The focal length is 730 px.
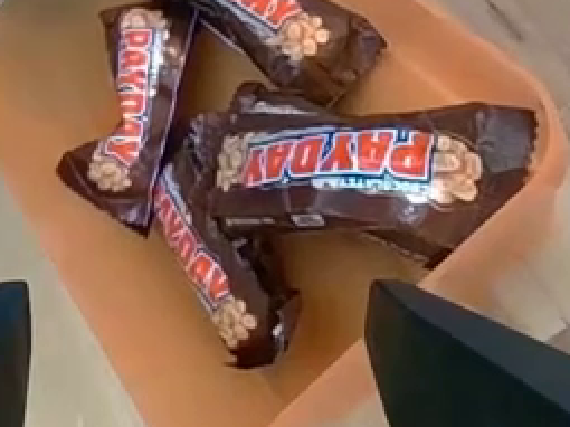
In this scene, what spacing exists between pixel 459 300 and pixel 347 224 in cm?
4.2

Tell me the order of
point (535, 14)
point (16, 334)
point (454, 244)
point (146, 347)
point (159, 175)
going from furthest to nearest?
point (159, 175)
point (535, 14)
point (146, 347)
point (454, 244)
point (16, 334)

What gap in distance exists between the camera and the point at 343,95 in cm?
25.3

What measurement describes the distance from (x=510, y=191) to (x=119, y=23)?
0.162 meters

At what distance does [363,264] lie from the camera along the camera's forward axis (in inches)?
9.48

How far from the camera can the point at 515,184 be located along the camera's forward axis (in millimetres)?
187

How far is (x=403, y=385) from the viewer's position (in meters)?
0.099

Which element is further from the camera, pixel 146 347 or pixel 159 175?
pixel 159 175

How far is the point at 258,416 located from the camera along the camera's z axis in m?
0.228

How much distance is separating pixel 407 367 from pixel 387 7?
14.6 cm

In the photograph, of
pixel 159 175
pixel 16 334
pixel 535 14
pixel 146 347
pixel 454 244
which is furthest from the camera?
pixel 159 175

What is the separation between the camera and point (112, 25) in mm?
277

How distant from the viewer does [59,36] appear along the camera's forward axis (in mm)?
276

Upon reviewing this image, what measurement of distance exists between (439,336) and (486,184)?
0.343ft

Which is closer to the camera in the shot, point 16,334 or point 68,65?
point 16,334

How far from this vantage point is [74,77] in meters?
0.282

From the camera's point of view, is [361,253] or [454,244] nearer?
[454,244]

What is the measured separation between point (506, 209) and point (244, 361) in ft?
0.339

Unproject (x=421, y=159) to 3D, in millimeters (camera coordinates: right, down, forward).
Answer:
(33, -14, 192)

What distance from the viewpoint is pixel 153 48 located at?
0.881ft

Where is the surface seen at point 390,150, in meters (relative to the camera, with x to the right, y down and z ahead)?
(0.026, -0.016, 0.193)

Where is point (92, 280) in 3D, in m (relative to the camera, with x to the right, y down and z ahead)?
(-0.062, 0.022, 0.228)

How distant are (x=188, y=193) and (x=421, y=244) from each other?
0.269 ft
